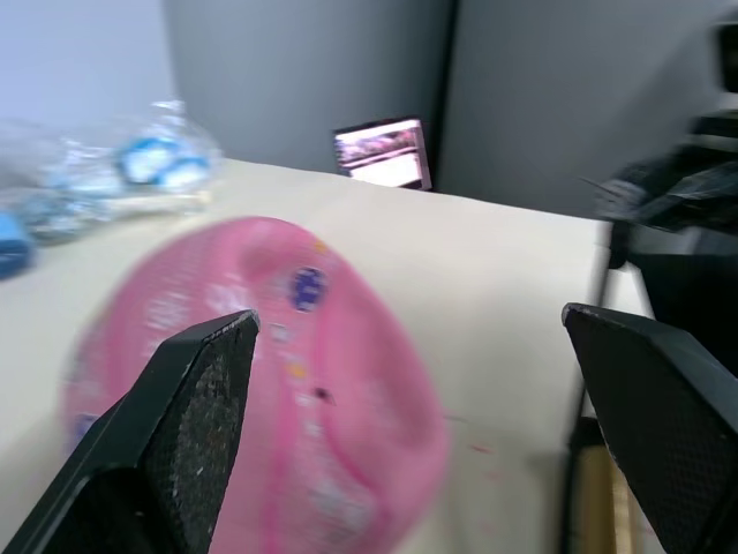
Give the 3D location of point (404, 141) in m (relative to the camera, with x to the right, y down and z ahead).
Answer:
(0.084, -0.354, 1.164)

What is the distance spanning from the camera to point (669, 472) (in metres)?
0.07

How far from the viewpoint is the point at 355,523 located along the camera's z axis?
0.15m

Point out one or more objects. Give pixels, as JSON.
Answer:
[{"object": "ball", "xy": [260, 369]}]

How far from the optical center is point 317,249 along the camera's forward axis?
0.24m

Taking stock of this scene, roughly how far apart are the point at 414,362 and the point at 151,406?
176mm

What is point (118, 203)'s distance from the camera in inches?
21.55

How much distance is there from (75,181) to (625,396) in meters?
0.67

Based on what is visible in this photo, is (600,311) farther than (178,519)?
Yes

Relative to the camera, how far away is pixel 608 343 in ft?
0.28

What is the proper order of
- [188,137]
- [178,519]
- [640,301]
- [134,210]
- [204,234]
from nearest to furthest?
[178,519]
[204,234]
[640,301]
[134,210]
[188,137]

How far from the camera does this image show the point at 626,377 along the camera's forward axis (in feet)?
0.26

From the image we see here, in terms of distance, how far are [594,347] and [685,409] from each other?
27 mm

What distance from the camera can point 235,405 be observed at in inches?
3.30

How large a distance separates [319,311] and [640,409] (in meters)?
0.16

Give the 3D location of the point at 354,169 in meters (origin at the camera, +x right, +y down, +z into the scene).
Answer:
(-0.039, -0.256, 1.054)

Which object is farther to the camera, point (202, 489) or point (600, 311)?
point (600, 311)

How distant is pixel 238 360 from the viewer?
0.290 ft
